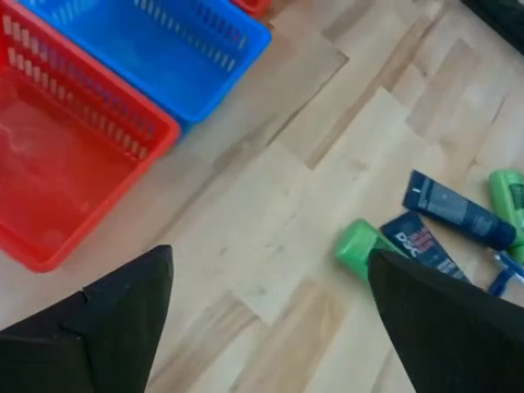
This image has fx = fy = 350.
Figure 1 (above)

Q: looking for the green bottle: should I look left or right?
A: right
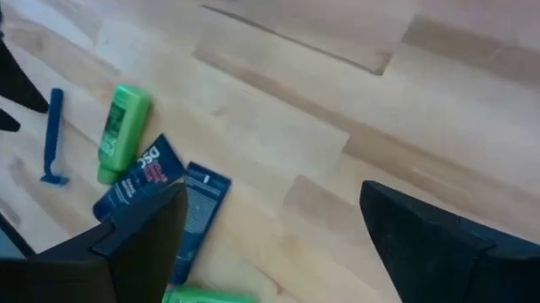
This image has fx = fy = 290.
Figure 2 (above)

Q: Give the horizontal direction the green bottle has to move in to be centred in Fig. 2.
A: right
